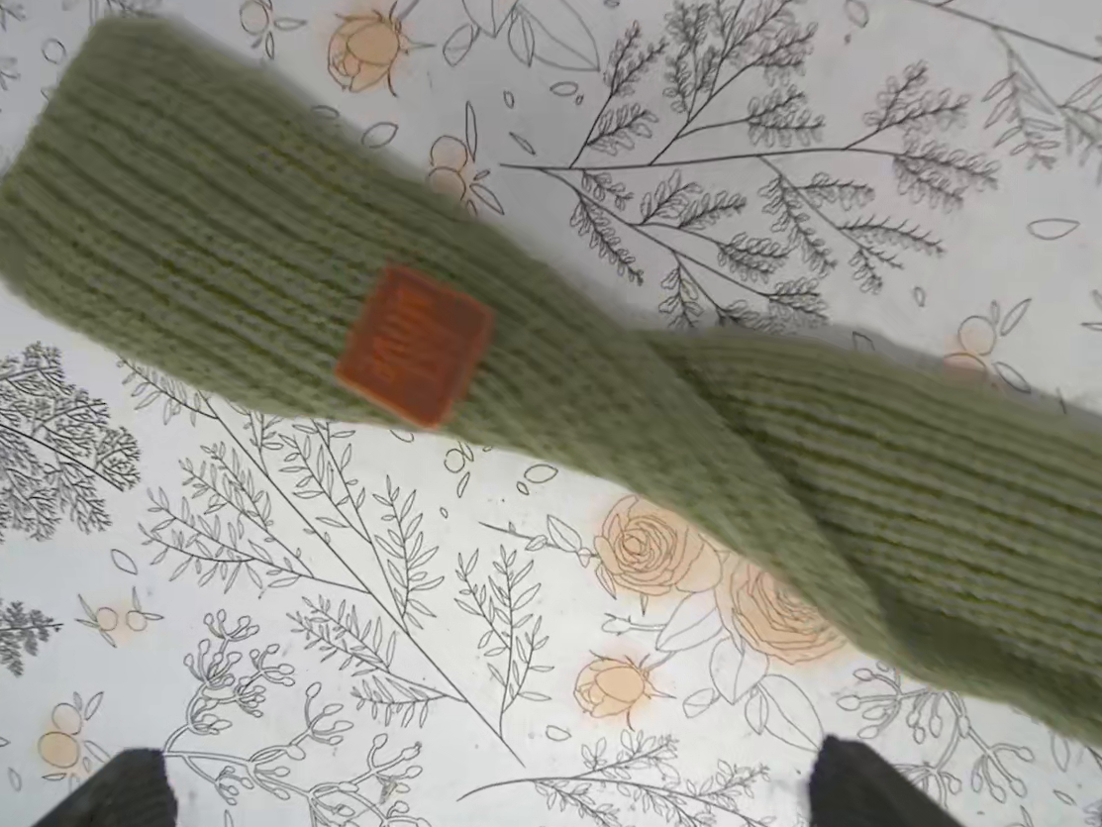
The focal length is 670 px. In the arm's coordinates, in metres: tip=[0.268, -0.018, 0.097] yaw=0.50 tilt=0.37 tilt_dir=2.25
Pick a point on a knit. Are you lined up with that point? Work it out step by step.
Knit: at (1026, 553)
Spot straight below the gripper: (502, 552)
Error right in the picture ≈ 0.129 m
Error up in the picture ≈ 0.007 m
Picture right, in the arm's axes = (cos(yaw), sin(yaw)) = (cos(0.50), sin(0.50)) = (0.878, 0.479)
Picture up, in the arm's axes = (-sin(yaw), cos(yaw)) = (-0.479, 0.878)
Move = error right × picture right + error up × picture up = 0.129 × (0.878, 0.479) + 0.007 × (-0.479, 0.878) = (0.110, 0.068) m
Target = tip + move = (0.268, -0.018) + (0.110, 0.068) = (0.378, 0.050) m
Length of the move = √(0.110² + 0.068²) = 0.129 m
Lined up (within 0.02 m)? 0.129 ≥ 0.02, so no
